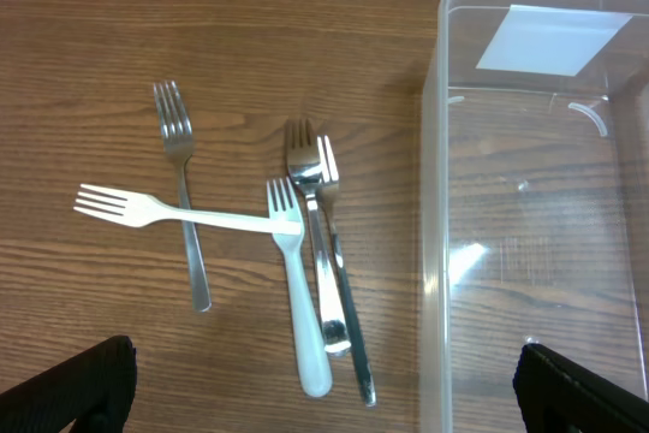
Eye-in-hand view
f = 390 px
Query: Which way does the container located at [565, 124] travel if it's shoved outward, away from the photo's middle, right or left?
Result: right
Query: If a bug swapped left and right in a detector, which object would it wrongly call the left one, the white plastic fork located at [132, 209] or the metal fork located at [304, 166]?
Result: the metal fork
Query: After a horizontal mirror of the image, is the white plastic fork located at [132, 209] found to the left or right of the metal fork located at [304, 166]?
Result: right
